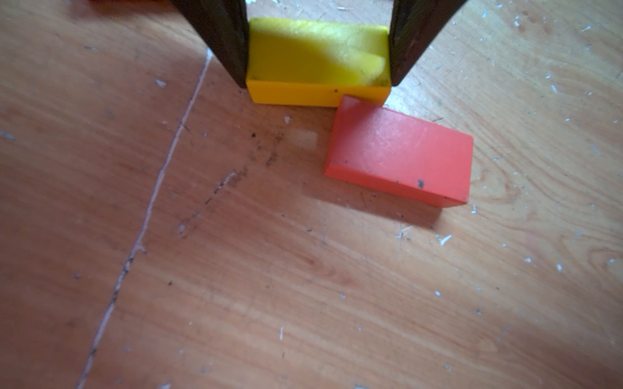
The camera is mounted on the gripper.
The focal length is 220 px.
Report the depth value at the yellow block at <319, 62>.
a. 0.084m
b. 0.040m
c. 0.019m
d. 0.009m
a
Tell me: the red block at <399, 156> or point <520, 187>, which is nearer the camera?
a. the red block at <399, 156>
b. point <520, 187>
a
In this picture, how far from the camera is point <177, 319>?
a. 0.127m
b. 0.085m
b
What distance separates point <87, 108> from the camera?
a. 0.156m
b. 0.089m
b
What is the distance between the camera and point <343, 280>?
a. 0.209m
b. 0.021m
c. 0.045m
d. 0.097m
d
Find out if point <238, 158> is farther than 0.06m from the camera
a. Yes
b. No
a
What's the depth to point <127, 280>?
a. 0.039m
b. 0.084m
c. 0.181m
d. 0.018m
b
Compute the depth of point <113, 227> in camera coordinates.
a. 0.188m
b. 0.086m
b
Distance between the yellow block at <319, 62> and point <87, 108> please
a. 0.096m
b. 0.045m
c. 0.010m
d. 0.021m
a
